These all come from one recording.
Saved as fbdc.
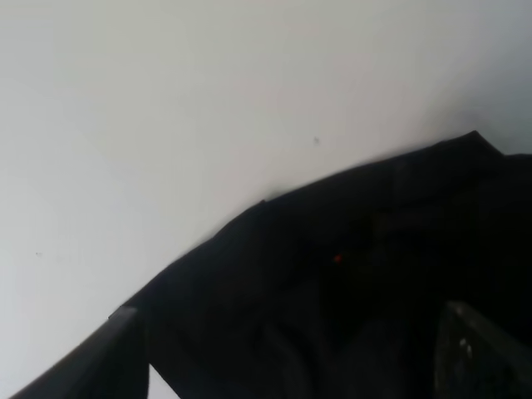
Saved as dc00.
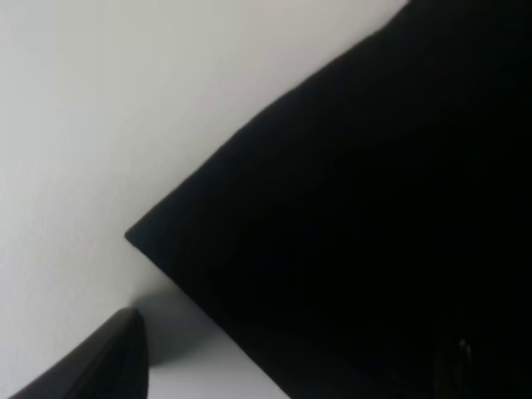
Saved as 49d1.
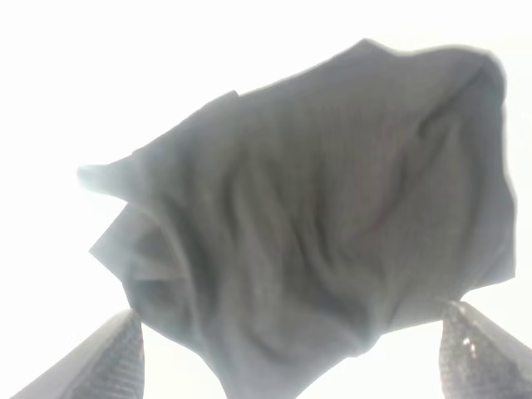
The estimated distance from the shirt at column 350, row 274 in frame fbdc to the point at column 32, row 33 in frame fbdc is 0.207m.
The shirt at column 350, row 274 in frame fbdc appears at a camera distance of 0.277m.
